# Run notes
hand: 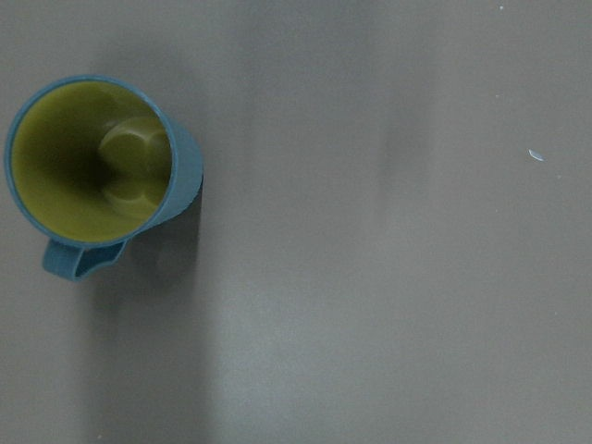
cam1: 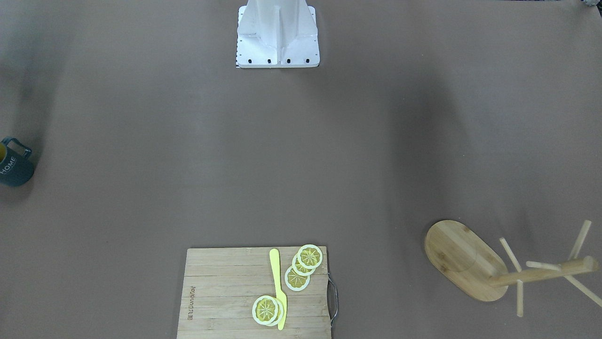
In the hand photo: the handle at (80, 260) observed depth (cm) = 23.3
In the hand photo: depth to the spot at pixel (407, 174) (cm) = 31.8
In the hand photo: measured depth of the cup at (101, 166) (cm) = 30.2
